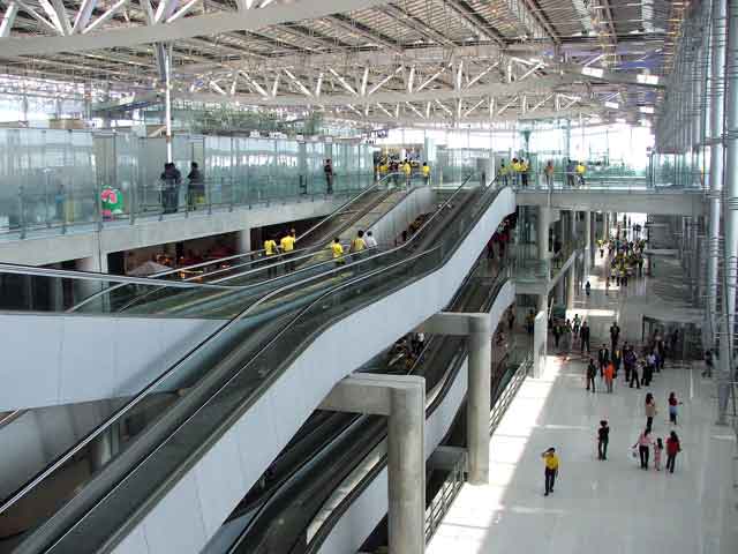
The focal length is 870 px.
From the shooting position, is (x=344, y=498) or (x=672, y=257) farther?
(x=672, y=257)

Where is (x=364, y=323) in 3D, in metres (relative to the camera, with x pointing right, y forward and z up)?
(-0.06, 13.86, -0.75)

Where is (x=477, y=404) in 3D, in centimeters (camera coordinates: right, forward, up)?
(237, 1886, -277)

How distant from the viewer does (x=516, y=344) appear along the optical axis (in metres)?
32.3

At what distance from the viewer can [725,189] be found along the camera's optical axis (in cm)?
2066

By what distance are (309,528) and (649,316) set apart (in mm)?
18221

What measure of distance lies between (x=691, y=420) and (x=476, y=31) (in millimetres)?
18672

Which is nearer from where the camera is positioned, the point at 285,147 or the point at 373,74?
the point at 285,147

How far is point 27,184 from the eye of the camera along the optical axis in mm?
14070

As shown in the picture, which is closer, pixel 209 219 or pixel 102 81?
pixel 209 219

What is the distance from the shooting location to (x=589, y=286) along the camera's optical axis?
4544 centimetres

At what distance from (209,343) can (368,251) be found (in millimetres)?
6364

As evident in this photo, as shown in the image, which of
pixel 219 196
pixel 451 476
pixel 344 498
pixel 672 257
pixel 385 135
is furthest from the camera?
pixel 385 135

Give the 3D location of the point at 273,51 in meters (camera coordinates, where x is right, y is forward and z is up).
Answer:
(-4.28, 39.00, 10.15)

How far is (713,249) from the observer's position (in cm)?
2306

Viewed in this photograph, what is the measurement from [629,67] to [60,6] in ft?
108

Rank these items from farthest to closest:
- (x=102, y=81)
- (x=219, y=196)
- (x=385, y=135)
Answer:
1. (x=385, y=135)
2. (x=102, y=81)
3. (x=219, y=196)

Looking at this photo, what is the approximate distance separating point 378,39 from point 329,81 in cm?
1978

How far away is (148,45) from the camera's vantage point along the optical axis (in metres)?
36.2

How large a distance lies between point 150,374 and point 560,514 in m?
9.40

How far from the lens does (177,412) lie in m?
8.52

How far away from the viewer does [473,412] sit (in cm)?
1880

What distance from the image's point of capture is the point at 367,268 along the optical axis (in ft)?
49.3
